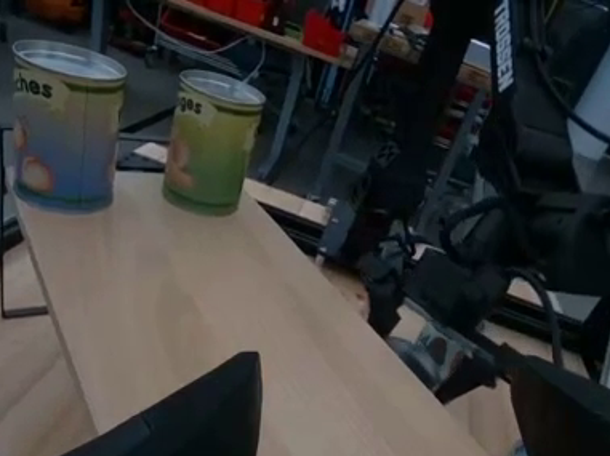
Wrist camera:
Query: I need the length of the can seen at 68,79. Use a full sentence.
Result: The true length of the can seen at 68,79, not its pixel size, is 111 millimeters.
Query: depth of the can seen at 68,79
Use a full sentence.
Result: Seen from the camera, the can seen at 68,79 lies at a depth of 316 millimeters.
